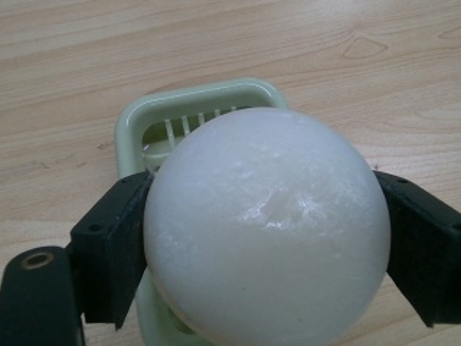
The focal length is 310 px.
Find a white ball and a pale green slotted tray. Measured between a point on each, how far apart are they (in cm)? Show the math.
White ball: at (267, 221), depth ≈ 7.1 cm
Pale green slotted tray: at (159, 118), depth ≈ 15.8 cm
Gap in the image plane ≈ 5.8 cm
Depth gap = 15.8 - 7.1 = 8.7 cm
Total distance = sqrt(gap in the image plane^2 + depth gap^2) = sqrt(5.8^2 + 8.7^2) = 10.5 cm
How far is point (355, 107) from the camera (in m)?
0.19
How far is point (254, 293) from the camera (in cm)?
7.0
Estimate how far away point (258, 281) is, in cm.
7.0
